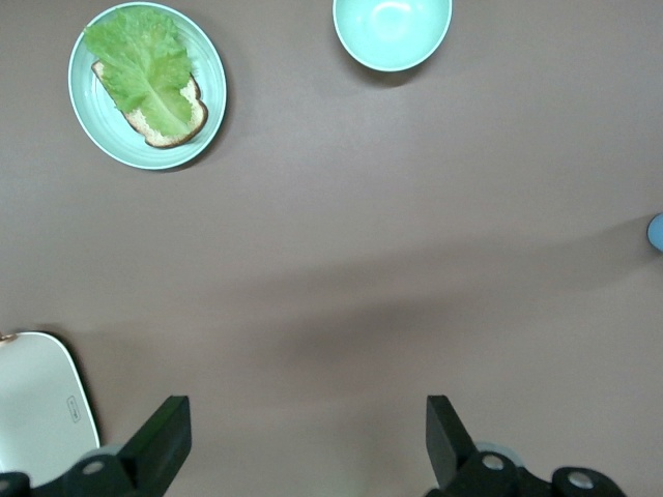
Could you tell me how far apart the white rounded board seen at x=36, y=409 and the point at x=319, y=29 really are? I need it in metres. Roughly is fine. Leave out the unit.
0.68
How far back from the lens is the white rounded board seen at x=36, y=409? I need it in metres. Roughly is fine. Leave out the unit.
0.60
Looking at this photo, what's the depth of the point at x=319, y=29? I need it in metres. Roughly is fine. Leave out the unit.
0.51
Estimate the distance between the camera and the point at x=22, y=330. I need it in metres. Roughly is fine. Leave out the unit.
0.60
From the camera, how far is the point at x=552, y=260? I need it in metres. Roughly is fine. Leave out the unit.
0.56
Depth of the point at x=377, y=343 from the viewer? I need it in metres. Roughly is fine. Leave out the unit.
0.59
What's the camera's distance to the point at x=645, y=172? I need it in metres. Roughly is fine. Leave out the unit.
0.54
